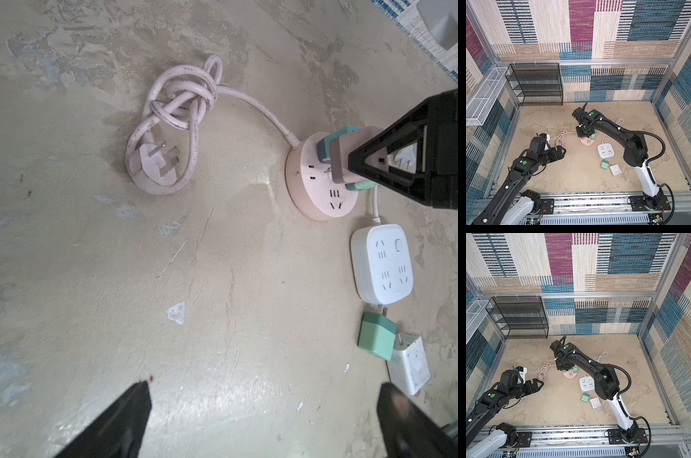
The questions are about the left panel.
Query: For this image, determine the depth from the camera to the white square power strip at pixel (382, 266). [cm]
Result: I'd say 34.1cm.
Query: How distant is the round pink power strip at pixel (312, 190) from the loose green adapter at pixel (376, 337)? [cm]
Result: ~19.4cm
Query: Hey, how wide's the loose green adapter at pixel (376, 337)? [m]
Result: Just about 0.049m.
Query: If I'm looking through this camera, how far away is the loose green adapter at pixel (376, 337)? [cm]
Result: The loose green adapter at pixel (376, 337) sits about 32.3cm away.
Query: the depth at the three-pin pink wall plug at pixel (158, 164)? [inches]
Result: About 8.0in from the camera.
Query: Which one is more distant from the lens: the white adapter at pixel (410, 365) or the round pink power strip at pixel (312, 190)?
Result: The white adapter is farther.
